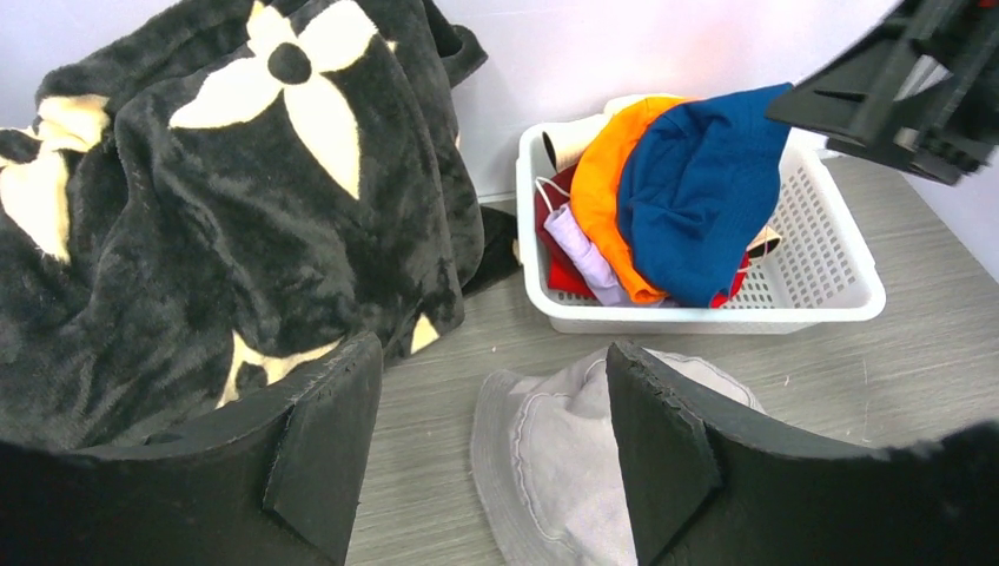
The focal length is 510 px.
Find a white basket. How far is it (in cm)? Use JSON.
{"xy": [813, 285], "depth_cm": 55.5}
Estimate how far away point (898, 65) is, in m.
0.268
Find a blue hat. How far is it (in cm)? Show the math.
Location: (699, 191)
Edges: (640, 140), (771, 215)
Size in pixels = √((771 − 640)² + (215 − 140)²) = 151 px
Physical size ≈ 16.3 cm
Depth = focal length × physical size ÷ size in pixels = 510 × 16.3 ÷ 151 = 55.1 cm
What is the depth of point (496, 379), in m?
0.533
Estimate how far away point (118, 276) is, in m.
0.299
